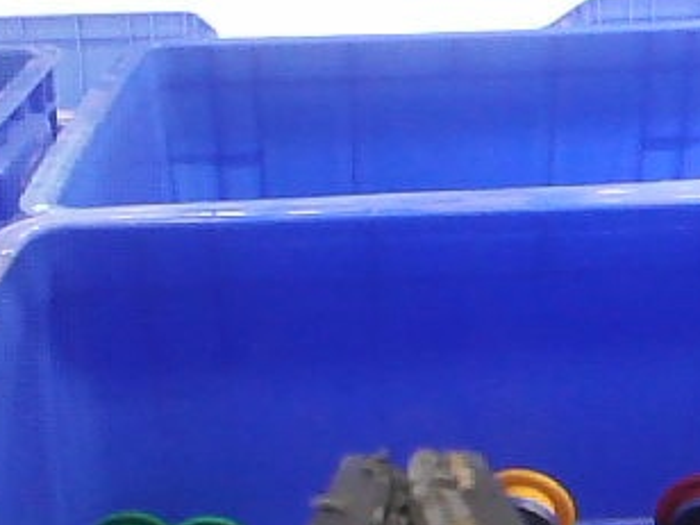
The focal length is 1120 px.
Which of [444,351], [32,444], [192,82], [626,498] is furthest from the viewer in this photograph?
[192,82]

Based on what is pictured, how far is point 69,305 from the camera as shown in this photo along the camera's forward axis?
0.442 m

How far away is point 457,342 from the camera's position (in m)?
0.456

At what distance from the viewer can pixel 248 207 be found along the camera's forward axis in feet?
1.458

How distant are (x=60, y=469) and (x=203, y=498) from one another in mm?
65

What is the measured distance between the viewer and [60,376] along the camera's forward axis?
44.5 cm

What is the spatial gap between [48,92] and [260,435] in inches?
12.08

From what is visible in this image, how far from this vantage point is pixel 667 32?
2.346 ft

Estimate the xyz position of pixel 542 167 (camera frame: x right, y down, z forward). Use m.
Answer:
(0.128, -0.064, 0.741)

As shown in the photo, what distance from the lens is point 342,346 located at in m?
0.455

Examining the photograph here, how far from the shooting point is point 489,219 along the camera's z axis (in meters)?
0.437

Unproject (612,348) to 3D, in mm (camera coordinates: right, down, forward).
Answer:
(109, 36, 459)

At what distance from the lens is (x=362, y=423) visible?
469 millimetres

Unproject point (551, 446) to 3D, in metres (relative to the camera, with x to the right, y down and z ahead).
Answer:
(0.086, 0.079, 0.477)

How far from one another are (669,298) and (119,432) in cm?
23.2

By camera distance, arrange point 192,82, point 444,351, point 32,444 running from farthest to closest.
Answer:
point 192,82 → point 444,351 → point 32,444

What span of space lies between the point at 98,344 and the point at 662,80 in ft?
1.427

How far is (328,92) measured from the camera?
2.379ft

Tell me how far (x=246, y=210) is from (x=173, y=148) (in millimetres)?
304

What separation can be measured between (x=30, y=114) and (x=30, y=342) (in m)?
0.258

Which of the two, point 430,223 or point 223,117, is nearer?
point 430,223

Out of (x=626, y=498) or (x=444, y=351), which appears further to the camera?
(x=626, y=498)

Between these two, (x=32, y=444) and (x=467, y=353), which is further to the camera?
(x=467, y=353)
